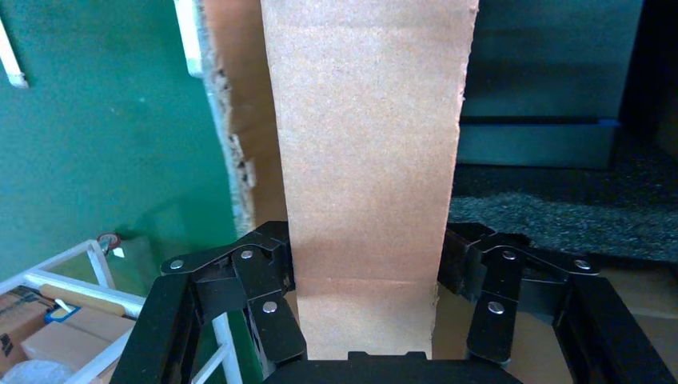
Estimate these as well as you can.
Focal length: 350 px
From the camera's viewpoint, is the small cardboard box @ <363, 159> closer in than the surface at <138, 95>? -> Yes.
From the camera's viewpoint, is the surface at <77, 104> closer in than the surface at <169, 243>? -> Yes.
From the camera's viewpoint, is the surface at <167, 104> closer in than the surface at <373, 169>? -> No.
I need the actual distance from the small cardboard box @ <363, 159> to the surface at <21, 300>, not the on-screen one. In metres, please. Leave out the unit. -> 1.55
